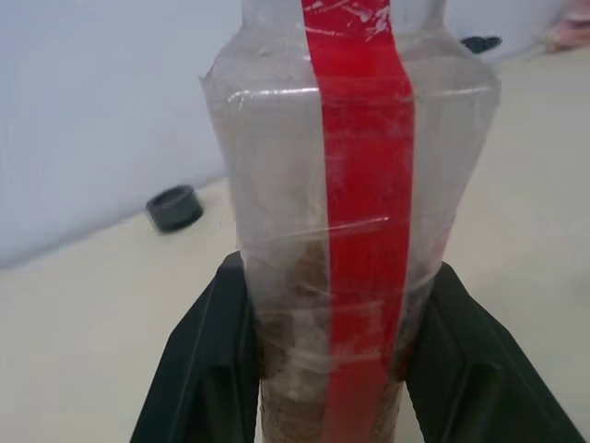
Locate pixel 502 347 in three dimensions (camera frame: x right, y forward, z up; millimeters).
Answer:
(35, 60, -21)

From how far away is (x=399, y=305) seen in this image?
0.203 feet

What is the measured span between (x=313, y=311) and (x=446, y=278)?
1.10 inches

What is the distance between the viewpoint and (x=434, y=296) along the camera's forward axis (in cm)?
6.6

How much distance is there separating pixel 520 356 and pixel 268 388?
0.151 feet

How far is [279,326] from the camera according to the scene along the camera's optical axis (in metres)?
0.064

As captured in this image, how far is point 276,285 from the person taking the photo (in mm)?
62

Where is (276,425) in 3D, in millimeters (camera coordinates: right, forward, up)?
(-4, 76, -42)

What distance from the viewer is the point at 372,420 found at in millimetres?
74

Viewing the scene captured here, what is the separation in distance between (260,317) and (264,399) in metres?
0.022

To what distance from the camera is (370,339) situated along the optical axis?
0.063 metres

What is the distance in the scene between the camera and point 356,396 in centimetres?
6.9

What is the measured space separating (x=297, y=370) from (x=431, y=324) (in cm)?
2.6

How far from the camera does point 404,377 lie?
0.237 ft

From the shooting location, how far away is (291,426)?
74 mm

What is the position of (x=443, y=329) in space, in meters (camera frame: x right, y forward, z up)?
(0.025, 0.061, -0.018)

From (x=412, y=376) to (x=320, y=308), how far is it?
1.01 inches
